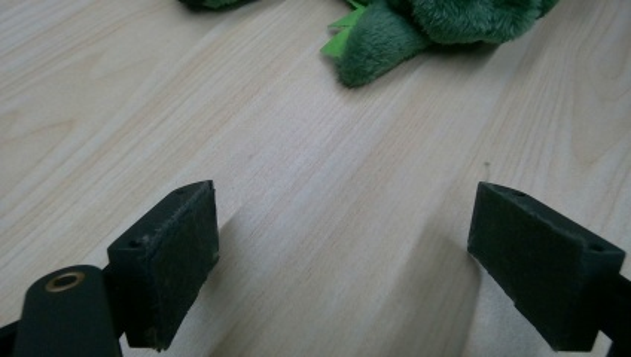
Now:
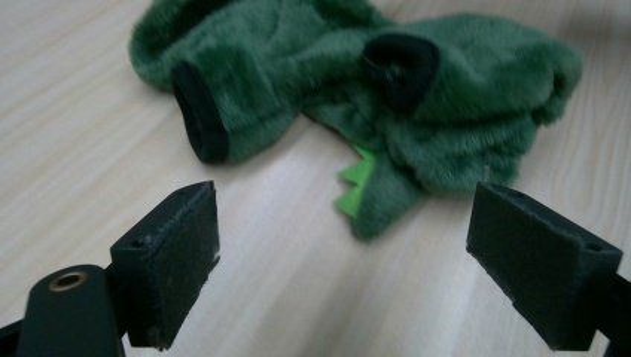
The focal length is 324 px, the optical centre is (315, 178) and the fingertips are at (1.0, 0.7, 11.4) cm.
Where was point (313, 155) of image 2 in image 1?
[305, 10]
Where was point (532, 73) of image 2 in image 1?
out of view
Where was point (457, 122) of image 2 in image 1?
out of view
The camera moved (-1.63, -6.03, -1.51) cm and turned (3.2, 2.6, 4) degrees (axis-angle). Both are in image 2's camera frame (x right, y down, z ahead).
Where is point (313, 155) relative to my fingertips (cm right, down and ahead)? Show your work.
Same point in image 1: (305, 10)
Lens distortion: small
Corrected for the turn = (305, 10) rotated by (-3.2, -2.6, -4) degrees = (280, 33)
Disparity in y = 33 - 155 = -122 px
Pixels from centre = 33 - 178 = -145 px
Depth = (focal length × move down - pixels from centre × move ahead) / disparity = (324 × (-6.03) - (-145) × (-1.51)) / (-122) = (-1953.72 - 218.95) / (-122) = -2172.67 / (-122) = 17.8 cm
Right of the camera = (x - centre x) × depth / focal length = (313 - 315) × 17.8 / 324 = -0.1 cm
Down from the camera = (y - centre y) × depth / focal length = (155 - 178) × 17.8 / 324 = -1.3 cm
Offset = (right, down, depth) - fingertips = (-0.1, -1.3, 17.8) - (1.0, 0.7, 11.4) = (-1.1, -2.0, 6.4) cm
Would closing now pinch that exact spot? no
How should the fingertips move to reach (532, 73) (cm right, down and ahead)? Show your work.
Same point in image 1: out of view, so can't triangulate
Estimated depth ≈ 12.5 cm
Right of the camera = (x - centre x) × depth / focal length = (532 - 315) × 12.5 / 324 = 8.4 cm
Down from the camera = (y - centre y) × depth / focal length = (73 - 178) × 12.5 / 324 = -4.1 cm
Offset = (right, down, depth) - fingertips = (8.4, -4.1, 12.5) - (1.0, 0.7, 11.4) = (7.4, -4.8, 1.1) cm
Would closing now pinch that exact spot? no
